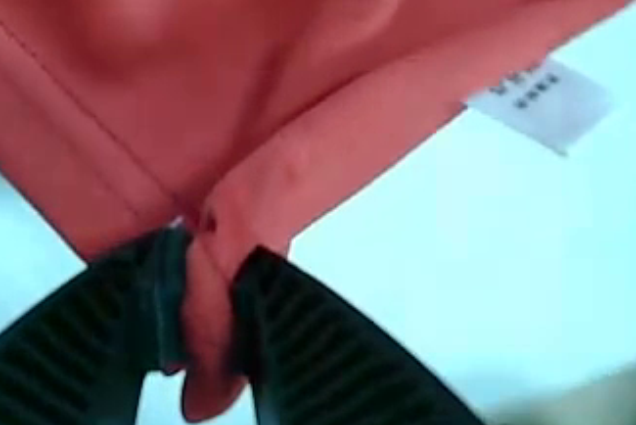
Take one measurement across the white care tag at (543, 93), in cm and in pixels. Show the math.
Actual size ≈ 1.6 cm
Endpoints: (523, 134), (560, 63)
Size in the image = √((560 - 523)² + (134 - 63)²) = 80 px
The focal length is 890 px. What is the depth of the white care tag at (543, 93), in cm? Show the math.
Distance from the camera = focal length · actual size / size in the image = 890 · 1.6 / 80 = 17.8 cm
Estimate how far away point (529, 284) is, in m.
0.20
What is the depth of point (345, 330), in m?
0.11
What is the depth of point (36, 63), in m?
0.15
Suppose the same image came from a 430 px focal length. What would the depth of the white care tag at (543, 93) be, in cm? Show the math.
Distance from the camera = focal length · actual size / size in the image = 430 · 1.6 / 80 = 8.6 cm
